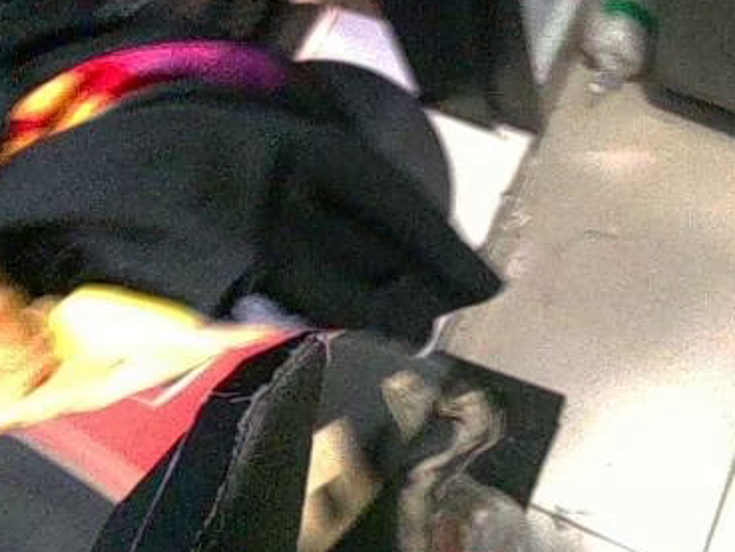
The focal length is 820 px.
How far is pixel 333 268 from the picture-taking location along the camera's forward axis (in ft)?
1.03

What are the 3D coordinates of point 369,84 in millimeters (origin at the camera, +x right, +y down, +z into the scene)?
(5, -206, 890)

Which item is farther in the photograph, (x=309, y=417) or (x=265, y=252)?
(x=265, y=252)

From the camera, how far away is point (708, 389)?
28.37 inches

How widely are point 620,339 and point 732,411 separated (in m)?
0.12

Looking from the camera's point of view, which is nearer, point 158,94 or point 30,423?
point 30,423

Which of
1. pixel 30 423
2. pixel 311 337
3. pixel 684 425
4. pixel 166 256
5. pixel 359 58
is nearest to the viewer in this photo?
pixel 311 337

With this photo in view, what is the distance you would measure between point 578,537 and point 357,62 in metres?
0.55

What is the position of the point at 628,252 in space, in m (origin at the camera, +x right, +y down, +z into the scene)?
(0.258, -0.023, 0.787)

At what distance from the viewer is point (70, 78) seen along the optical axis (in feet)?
1.02

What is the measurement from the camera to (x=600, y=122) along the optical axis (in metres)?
0.84

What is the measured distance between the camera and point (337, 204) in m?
0.32

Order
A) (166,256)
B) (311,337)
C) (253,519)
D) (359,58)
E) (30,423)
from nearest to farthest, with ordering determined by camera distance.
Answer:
(253,519) < (311,337) < (30,423) < (166,256) < (359,58)

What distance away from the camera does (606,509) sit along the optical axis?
2.341 ft

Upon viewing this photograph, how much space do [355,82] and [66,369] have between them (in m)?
0.71

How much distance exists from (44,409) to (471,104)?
0.70 metres

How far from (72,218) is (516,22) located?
1.730 ft

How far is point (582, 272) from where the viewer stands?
0.79 meters

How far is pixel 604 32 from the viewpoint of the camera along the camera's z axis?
0.83 metres

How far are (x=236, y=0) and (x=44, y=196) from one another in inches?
12.08

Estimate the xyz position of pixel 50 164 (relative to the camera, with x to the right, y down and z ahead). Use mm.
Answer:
(-104, -37, 287)

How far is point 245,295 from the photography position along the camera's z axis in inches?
10.92

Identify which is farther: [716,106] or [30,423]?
[716,106]
